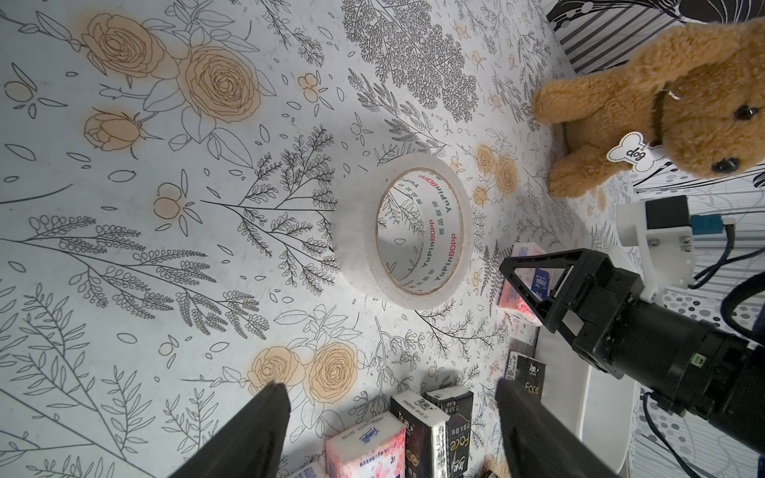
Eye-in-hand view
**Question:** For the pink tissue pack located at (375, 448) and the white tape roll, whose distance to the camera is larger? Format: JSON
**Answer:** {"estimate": "white tape roll"}

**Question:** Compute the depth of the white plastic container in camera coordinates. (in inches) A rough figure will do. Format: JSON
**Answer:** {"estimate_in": 15}

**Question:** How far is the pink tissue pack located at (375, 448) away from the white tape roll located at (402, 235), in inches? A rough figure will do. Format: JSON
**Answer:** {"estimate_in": 6}

